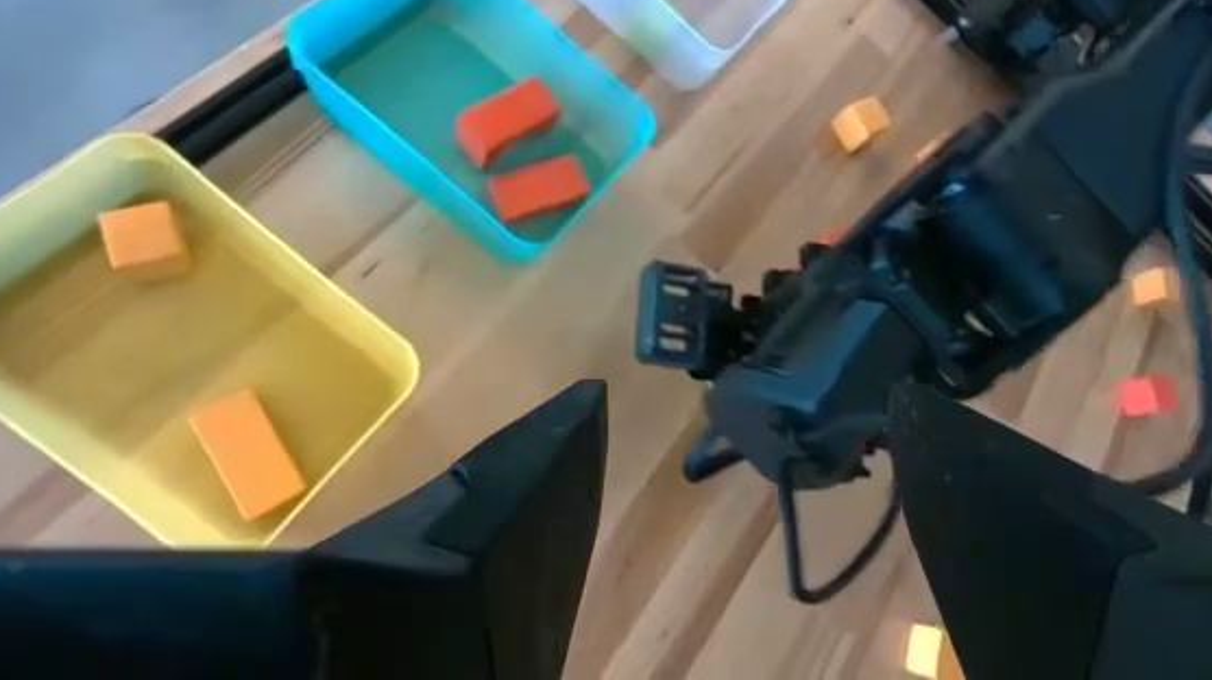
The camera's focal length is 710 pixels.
Question: Please estimate the real-world length of the orange block at (234,428), taking its longest visible dimension. Use centimeters. Roughly is fine.
Answer: That's around 6 cm.

Question: How far does the teal bin at (421,38) lie from the point of view of this shot (centimeters)? Roughly is fine.
Answer: Looks like 47 cm.

